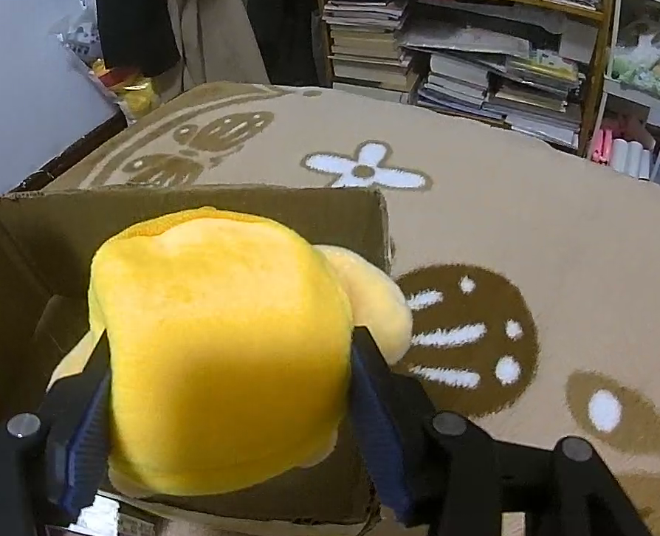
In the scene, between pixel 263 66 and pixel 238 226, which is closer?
pixel 238 226

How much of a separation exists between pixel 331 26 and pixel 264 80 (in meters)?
0.226

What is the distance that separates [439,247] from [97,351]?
0.276 m

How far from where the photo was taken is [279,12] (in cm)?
102.3

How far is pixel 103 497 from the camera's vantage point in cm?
16.4

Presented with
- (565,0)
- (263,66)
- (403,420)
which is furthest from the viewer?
(263,66)

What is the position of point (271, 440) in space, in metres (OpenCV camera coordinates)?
(-0.012, 0.040, 0.100)

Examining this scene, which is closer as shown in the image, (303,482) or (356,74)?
(303,482)

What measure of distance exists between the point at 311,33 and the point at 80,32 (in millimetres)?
596

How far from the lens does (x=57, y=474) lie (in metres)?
0.062

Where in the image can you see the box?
(163, 202)

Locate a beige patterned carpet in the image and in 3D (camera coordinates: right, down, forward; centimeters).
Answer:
(569, 246), at (19.5, -1.2, 33.1)

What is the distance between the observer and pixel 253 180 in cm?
40.0

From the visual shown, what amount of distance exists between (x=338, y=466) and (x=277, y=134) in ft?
1.111

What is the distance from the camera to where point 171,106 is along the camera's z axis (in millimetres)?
552

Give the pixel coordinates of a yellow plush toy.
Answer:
(222,350)

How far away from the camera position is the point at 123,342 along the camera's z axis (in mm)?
90

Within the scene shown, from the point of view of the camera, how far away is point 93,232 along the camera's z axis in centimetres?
24.1

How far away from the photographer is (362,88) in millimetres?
1093

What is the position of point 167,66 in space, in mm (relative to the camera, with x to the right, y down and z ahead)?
(-391, -502, 1000)
